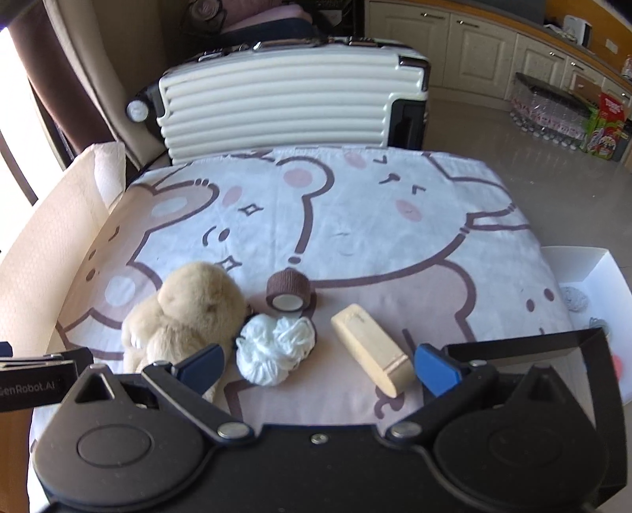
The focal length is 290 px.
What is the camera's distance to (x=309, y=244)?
361 mm

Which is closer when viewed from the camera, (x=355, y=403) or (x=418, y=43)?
(x=355, y=403)

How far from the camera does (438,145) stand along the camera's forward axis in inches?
33.71

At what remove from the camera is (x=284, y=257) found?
0.35 meters

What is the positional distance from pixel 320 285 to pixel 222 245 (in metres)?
0.14

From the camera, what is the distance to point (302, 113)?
44.5 centimetres

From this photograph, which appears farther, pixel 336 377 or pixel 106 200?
pixel 106 200

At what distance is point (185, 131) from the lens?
453mm

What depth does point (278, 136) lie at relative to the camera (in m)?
0.48

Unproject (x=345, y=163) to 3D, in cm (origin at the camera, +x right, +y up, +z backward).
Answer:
(3.8, 18.3, -46.1)

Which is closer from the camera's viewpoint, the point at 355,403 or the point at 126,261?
the point at 355,403

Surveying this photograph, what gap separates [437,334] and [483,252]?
0.14m

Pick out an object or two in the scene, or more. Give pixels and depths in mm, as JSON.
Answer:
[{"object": "cream ribbed suitcase", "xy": [284, 99], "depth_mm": 421}, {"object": "bear-print cloth", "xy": [356, 221], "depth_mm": 383}, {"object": "brown tape roll", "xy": [288, 292], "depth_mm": 277}, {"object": "wooden block", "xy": [371, 351], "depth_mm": 232}, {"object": "white yarn ball", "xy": [273, 347], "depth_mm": 242}, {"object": "beige plush bunny", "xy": [190, 312], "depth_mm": 231}]

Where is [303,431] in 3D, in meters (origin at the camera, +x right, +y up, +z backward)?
(-0.004, -0.034, -0.057)

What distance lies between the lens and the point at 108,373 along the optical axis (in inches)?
2.73

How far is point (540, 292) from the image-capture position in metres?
0.30

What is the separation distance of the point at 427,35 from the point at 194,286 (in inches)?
52.61

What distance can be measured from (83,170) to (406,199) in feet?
1.74
